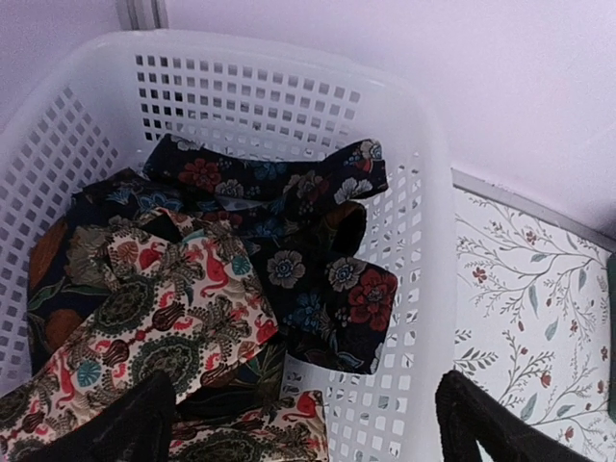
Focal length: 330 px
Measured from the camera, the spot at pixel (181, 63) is 19.4 centimeters away.
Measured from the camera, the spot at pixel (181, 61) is 19.2 centimeters away.
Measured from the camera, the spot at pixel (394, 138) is 20.5 centimeters away.
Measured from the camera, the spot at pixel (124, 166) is 23.8 centimeters away.
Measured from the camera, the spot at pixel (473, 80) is 22.8 centimeters away.
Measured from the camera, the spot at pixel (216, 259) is 17.7 centimeters away.
